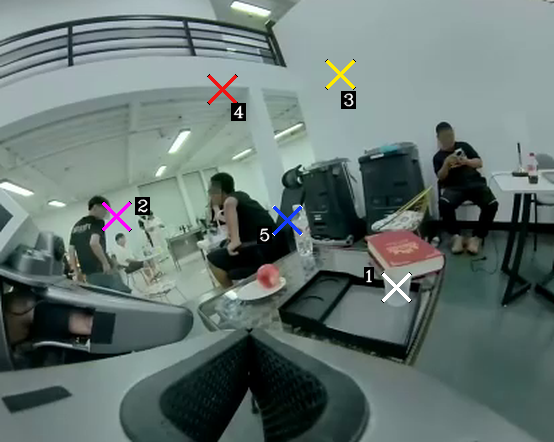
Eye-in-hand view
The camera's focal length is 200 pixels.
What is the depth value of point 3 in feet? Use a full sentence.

The depth of point 3 is 8.2 ft.

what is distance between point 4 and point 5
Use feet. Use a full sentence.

Measured in 3D, the distance from point 4 to point 5 is 6.6 ft.

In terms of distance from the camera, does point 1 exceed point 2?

No

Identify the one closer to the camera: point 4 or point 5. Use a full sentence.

Comparing point 4 and point 5, the smaller distance from the camera belongs to point 5.

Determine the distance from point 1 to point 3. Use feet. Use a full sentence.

The direct distance between point 1 and point 3 works out to 10.1 ft.

